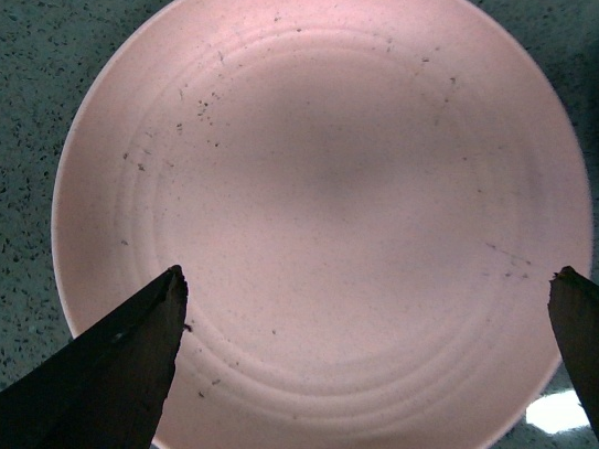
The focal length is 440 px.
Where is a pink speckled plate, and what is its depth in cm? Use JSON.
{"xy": [321, 135], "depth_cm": 21.4}
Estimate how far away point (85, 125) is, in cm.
17.7
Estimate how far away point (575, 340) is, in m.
0.09
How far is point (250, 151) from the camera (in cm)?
20.8
